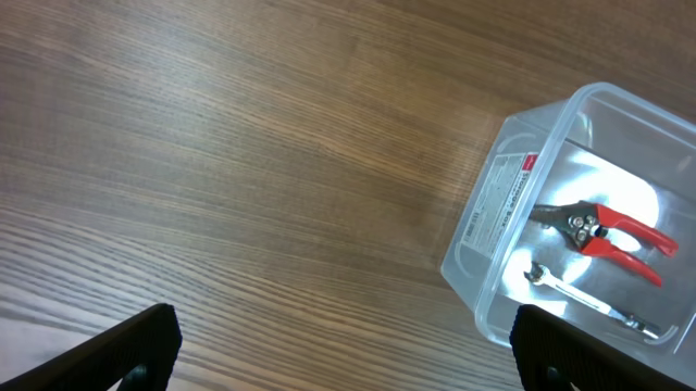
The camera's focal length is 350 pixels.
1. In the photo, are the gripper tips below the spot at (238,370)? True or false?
False.
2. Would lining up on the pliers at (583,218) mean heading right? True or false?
True.
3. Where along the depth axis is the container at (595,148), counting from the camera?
335 millimeters.
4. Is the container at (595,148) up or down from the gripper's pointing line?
Down.
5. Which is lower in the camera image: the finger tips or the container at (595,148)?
The finger tips.
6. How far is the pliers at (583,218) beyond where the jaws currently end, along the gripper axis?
218 millimeters.
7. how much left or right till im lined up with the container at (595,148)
Right: 236 millimeters.
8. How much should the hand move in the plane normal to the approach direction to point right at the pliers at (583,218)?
Right: 222 millimeters / down: 92 millimeters.
